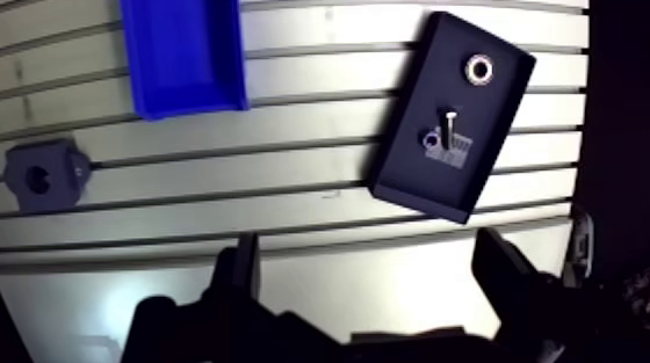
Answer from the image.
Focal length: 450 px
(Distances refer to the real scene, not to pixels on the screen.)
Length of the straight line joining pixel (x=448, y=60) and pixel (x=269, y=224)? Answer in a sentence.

The actual distance between pixel (x=448, y=60) and pixel (x=269, y=224) is close to 27.0 centimetres.

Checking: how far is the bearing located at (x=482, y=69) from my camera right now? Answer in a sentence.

The picture puts the bearing located at (x=482, y=69) at a depth of 45.8 centimetres.

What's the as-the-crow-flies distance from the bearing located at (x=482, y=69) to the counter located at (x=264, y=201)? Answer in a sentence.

The bearing located at (x=482, y=69) and the counter located at (x=264, y=201) are 28.4 centimetres apart.

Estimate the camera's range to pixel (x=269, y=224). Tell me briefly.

Pixel (x=269, y=224) has a depth from the camera of 50.4 centimetres.

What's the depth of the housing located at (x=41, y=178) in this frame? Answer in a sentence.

The distance between the lens and the housing located at (x=41, y=178) is 43.8 centimetres.

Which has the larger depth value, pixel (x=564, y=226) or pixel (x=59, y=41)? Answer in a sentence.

In this photo, of pixel (x=564, y=226) and pixel (x=59, y=41), the more distant one is pixel (x=564, y=226).

